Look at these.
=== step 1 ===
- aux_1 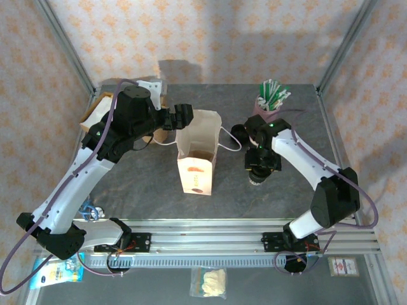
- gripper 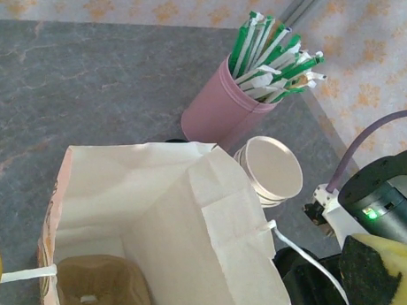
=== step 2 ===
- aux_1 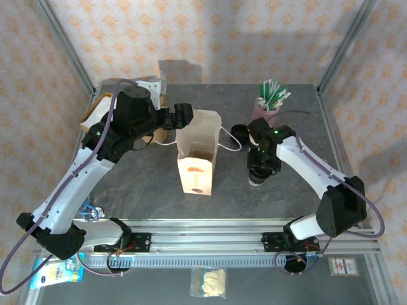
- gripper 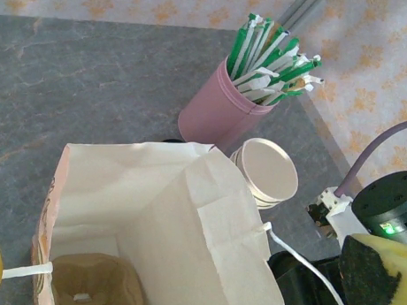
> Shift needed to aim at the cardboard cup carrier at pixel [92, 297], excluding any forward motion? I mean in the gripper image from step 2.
Left: 9.0 centimeters, down: 29.7 centimeters.
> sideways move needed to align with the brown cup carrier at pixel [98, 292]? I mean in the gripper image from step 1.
Left: 8.3 centimeters.
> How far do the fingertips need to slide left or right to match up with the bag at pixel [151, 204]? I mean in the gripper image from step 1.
Left: 1.7 centimeters.
